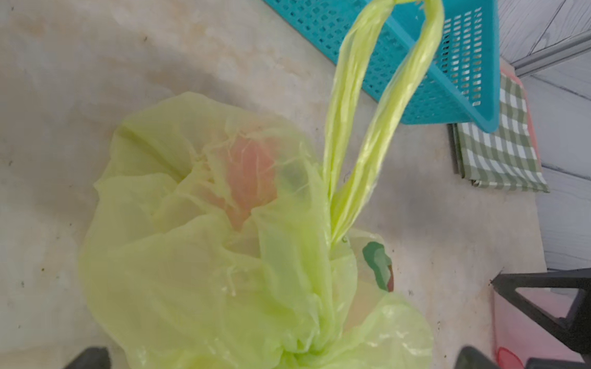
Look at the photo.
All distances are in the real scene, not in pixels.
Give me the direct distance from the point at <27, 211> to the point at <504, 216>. About 68.2 centimetres
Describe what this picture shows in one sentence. A tied, translucent yellow-green plastic bag with items inside sits on a pale, stained surface, near a teal perforated plastic basket and a checked cloth.
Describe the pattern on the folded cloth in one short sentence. It has a green and white checked pattern.
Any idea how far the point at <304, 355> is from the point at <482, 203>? About 54.5 centimetres
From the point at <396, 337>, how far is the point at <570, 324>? About 22.0 centimetres
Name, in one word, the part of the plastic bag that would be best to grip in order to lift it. Handles
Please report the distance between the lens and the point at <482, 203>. About 59.8 centimetres
